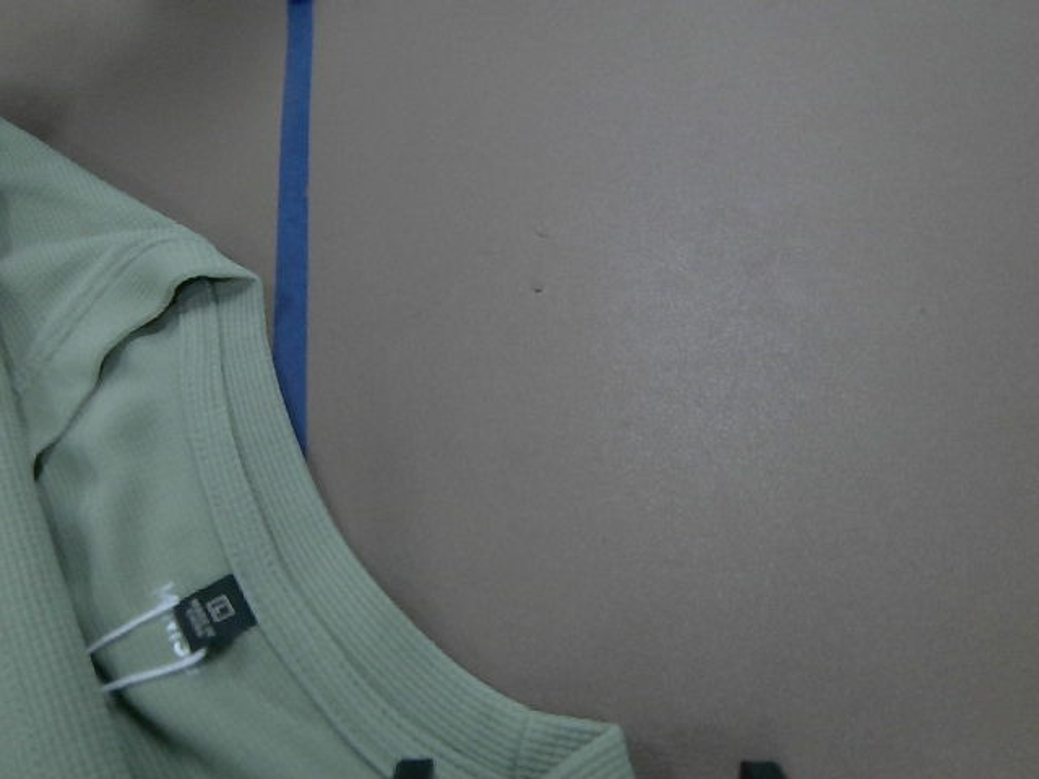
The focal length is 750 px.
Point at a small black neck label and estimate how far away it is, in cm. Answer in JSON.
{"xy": [215, 615], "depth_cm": 18.0}
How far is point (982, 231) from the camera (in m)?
0.223
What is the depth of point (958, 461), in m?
0.188
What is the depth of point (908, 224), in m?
0.226
